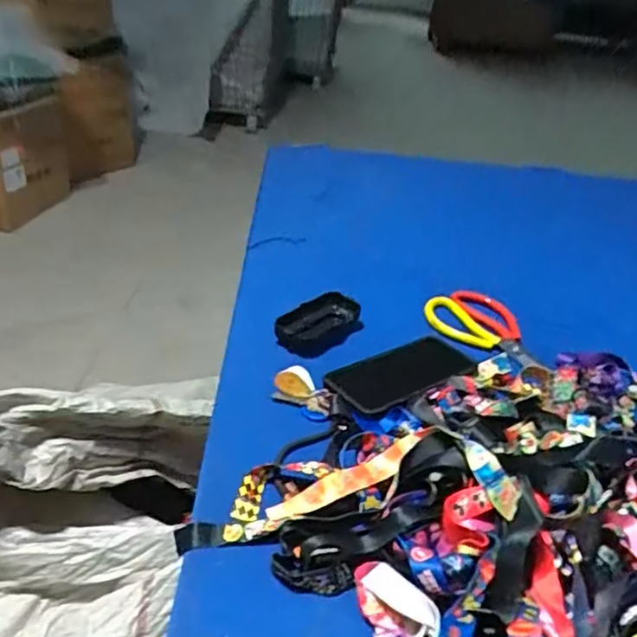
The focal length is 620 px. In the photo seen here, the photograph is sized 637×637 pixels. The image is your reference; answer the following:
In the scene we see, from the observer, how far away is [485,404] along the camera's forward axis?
581 mm

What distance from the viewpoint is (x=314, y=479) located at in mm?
514

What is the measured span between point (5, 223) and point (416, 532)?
2.27m

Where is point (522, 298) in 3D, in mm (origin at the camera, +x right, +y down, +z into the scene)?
(392, -39, 1201)

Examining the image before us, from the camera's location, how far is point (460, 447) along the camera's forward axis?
1.614 ft

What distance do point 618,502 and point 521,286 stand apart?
31.29 inches

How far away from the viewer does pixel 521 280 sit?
1213 millimetres

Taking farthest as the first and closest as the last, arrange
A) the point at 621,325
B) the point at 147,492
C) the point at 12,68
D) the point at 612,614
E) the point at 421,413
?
the point at 12,68 → the point at 621,325 → the point at 147,492 → the point at 421,413 → the point at 612,614

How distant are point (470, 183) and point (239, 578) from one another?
2.901 ft

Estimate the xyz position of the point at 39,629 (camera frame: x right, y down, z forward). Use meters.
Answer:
(-0.406, 0.453, 0.908)

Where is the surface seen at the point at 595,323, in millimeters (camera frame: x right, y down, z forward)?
(511, 9, 1150)

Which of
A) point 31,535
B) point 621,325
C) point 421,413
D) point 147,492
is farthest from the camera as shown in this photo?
point 621,325

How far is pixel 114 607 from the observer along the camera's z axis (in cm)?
91.0

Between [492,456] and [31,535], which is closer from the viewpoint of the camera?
[492,456]

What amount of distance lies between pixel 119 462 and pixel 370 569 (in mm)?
605

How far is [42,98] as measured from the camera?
7.861 ft

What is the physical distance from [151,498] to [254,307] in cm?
35.7

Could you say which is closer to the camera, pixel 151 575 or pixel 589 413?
pixel 589 413

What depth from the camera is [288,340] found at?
686mm

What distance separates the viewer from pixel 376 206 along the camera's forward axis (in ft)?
3.90

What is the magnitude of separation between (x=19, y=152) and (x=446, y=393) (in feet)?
7.28

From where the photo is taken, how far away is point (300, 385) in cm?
62.7

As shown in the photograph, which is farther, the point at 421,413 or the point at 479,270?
the point at 479,270
